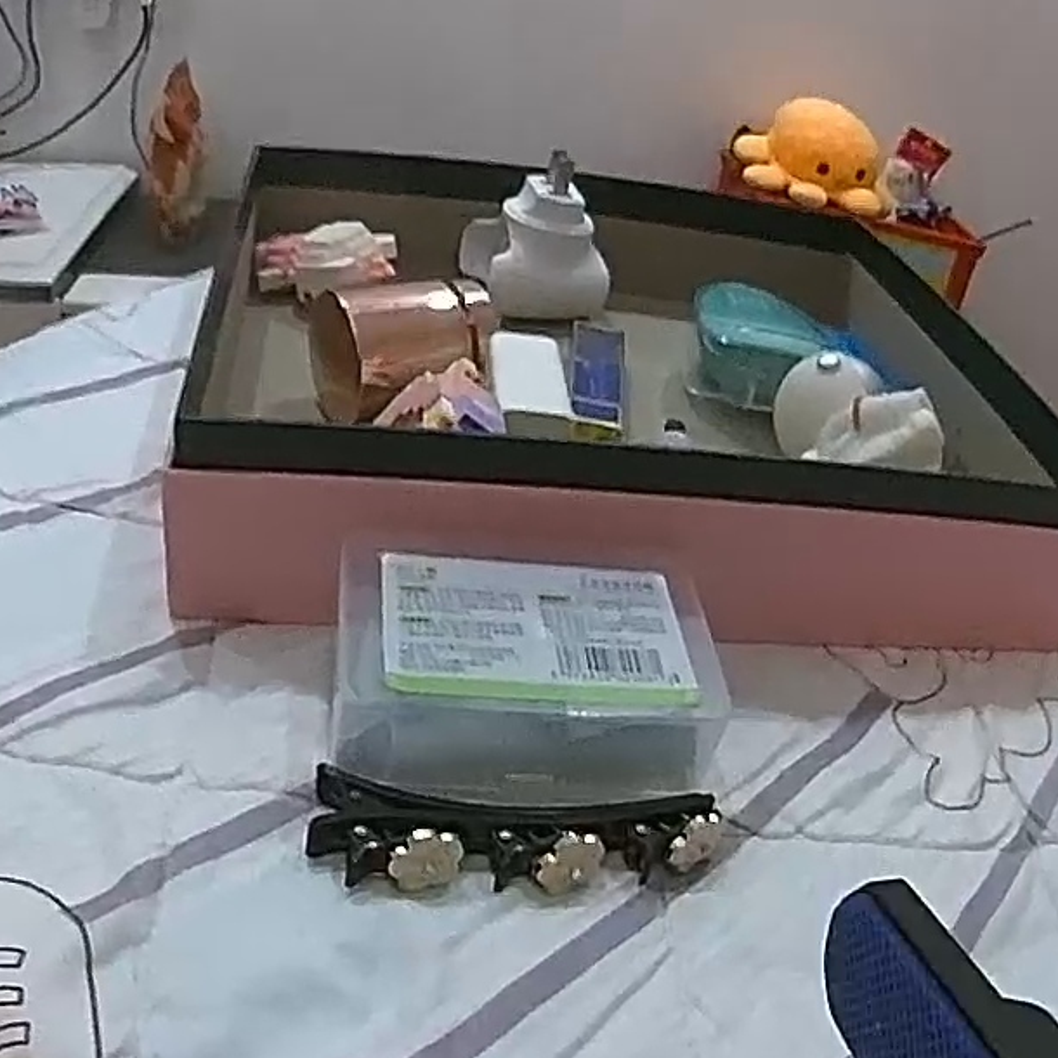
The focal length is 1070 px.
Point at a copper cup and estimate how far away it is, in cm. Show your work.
Position in the image: (394, 344)
Endpoints: (312, 363), (496, 325)
Size in pixels = sqrt((496 - 312)^2 + (363 - 325)^2) = 188 px
Actual size: about 6.2 cm
Depth = focal length * actual size / size in pixels = 1070 * 6.2 / 188 = 35.3 cm
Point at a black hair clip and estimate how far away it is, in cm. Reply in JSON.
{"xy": [515, 838], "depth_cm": 22.3}
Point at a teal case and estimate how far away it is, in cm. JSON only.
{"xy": [758, 335], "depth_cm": 36.6}
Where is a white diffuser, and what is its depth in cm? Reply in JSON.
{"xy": [550, 248], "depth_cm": 41.2}
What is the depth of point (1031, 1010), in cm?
7.7
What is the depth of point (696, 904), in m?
0.22
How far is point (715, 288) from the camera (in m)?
0.41
